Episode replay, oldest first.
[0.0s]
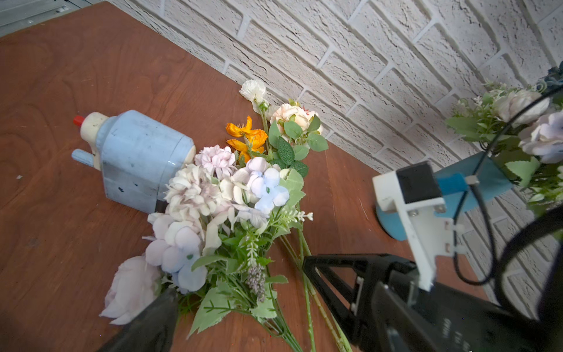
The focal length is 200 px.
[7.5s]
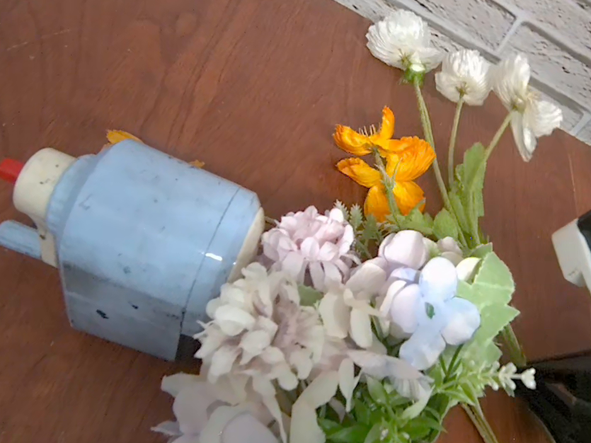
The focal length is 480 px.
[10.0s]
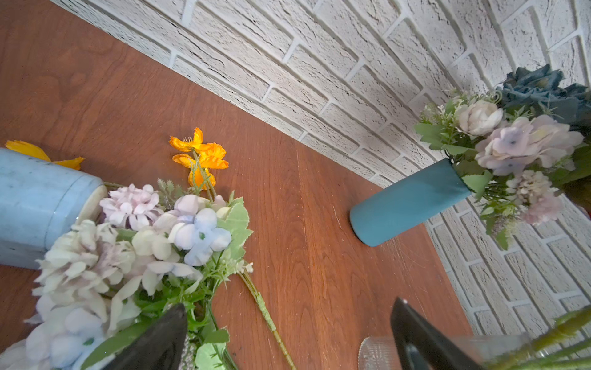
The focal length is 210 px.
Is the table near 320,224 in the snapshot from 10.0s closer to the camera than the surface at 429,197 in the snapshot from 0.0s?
no

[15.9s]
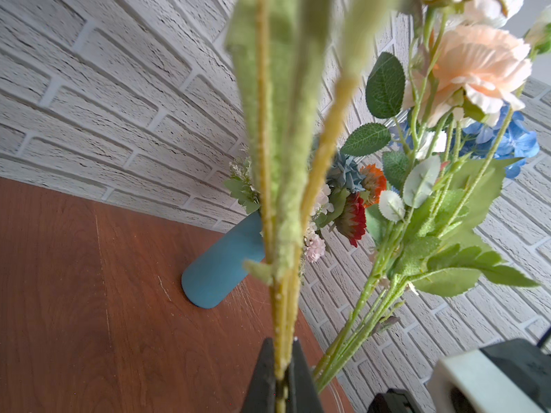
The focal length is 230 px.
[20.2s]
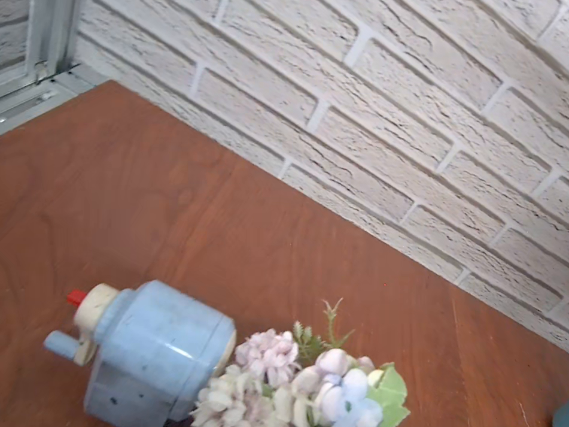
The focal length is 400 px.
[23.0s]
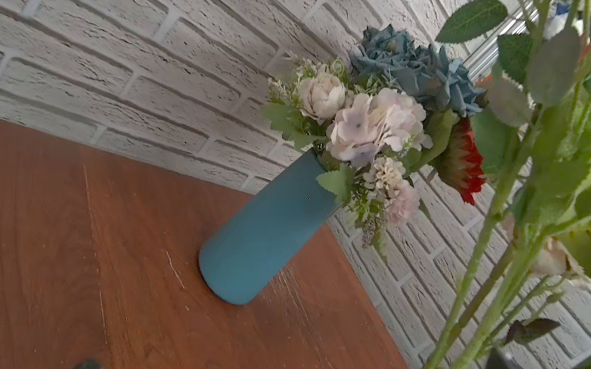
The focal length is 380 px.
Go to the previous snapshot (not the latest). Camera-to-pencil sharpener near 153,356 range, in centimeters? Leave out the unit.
23.7

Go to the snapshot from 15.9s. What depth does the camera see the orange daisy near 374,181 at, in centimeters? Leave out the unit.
45.6

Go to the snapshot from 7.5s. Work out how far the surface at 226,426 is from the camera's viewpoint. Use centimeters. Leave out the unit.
17.3

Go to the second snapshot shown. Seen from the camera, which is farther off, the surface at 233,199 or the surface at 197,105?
surface at 197,105

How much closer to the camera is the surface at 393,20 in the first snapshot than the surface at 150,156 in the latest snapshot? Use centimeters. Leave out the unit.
24.2

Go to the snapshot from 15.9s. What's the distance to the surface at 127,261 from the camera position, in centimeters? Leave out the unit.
42.2

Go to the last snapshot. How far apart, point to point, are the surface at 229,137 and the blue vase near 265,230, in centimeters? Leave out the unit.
25.7

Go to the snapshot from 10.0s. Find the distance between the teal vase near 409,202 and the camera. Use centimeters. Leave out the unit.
39.0

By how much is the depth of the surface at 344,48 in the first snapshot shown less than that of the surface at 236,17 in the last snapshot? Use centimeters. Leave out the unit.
10.0

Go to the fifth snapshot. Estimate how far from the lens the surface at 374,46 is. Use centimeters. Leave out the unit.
47.6

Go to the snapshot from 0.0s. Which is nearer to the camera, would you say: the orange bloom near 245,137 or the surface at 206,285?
surface at 206,285

